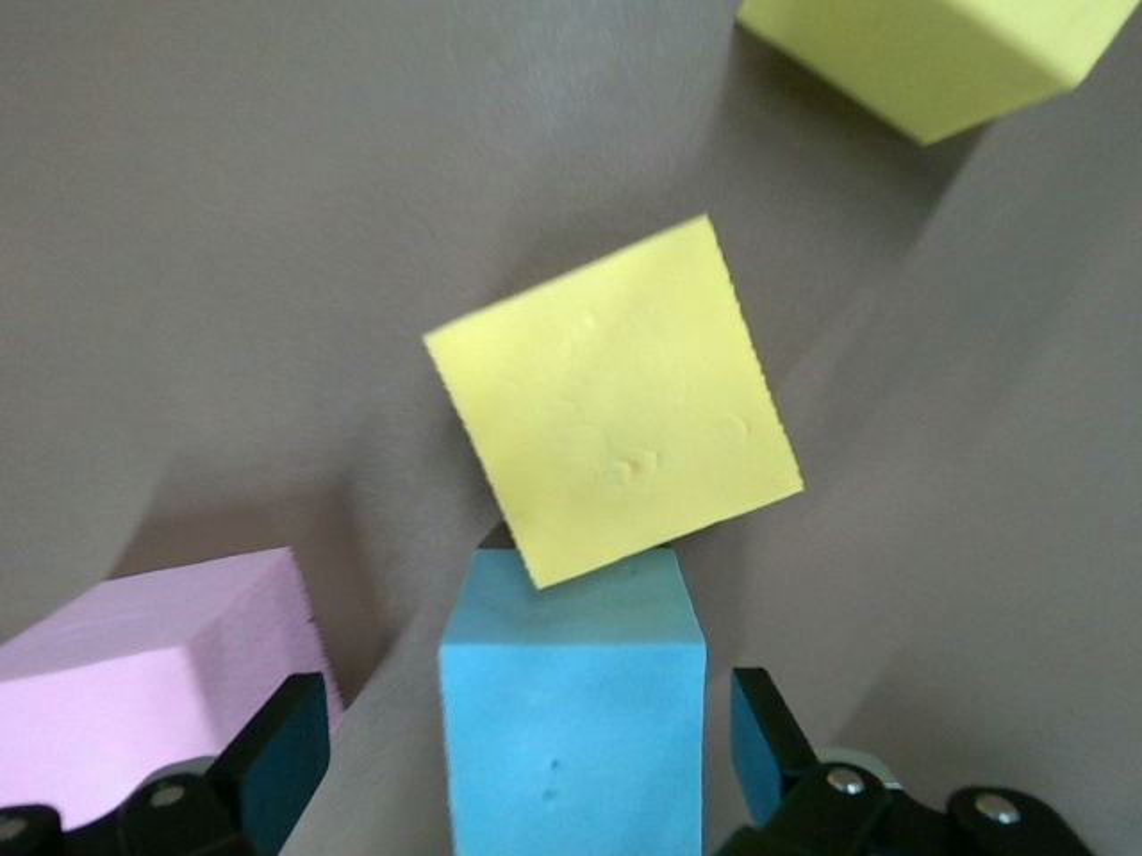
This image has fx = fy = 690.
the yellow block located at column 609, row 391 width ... 2.3 inches.
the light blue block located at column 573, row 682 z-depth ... 5.8 inches.
